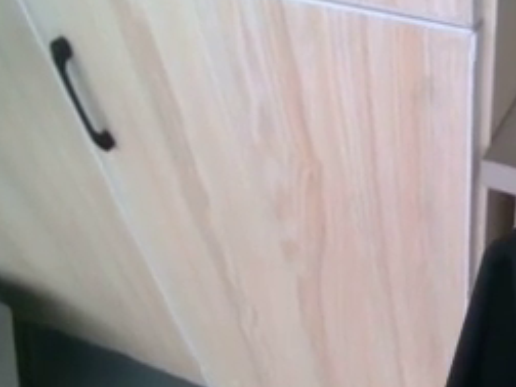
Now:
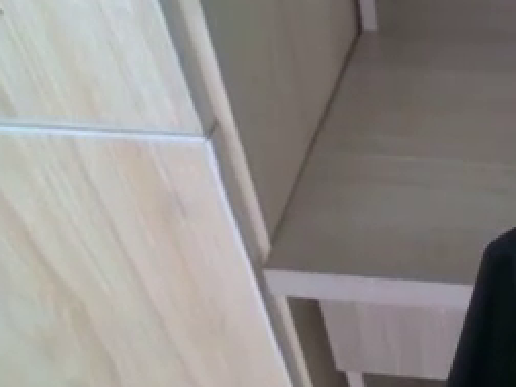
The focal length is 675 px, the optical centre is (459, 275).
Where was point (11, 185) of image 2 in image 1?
[304, 52]
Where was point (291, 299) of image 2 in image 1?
[492, 192]
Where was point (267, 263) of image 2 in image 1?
[485, 155]
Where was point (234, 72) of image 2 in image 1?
out of view
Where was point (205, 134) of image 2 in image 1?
[473, 28]
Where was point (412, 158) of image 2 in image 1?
out of view
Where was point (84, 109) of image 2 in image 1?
out of view
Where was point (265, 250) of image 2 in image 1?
[484, 145]
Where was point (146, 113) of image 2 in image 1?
[432, 3]
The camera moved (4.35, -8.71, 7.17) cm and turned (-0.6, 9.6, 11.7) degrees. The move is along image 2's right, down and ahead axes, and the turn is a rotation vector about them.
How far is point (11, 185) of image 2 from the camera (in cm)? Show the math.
Match in image 1: (304, 52)
Lens distortion: small
With the camera's turn undone = (304, 52) rotated by (0.6, -9.6, -11.7) degrees = (132, 81)
Disparity in x = 132 - 11 = 121 px
Pixels from centre = 132 - 459 = -327 px
Depth = (focal length * move right - pixels from centre * move ahead) / disparity = (675 * 4.35 - (-327) * 7.17) / 121 = (2936.25 - (-2344.59)) / 121 = 5280.84 / 121 = 43.6 cm
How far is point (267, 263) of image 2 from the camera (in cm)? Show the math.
Match in image 1: (485, 155)
Lens distortion: small
With the camera's turn undone = (485, 155) rotated by (0.6, -9.6, -11.7) degrees = (346, 155)
Disparity in y = 155 - 263 = -108 px
Pixels from centre = 155 - 275 = -120 px
Depth = (focal length * move down - pixels from centre * move ahead) / disparity = (675 * (-8.71) - (-120) * 7.17) / (-108) = (-5879.25 - (-860.4)) / (-108) = -5018.85 / (-108) = 46.5 cm
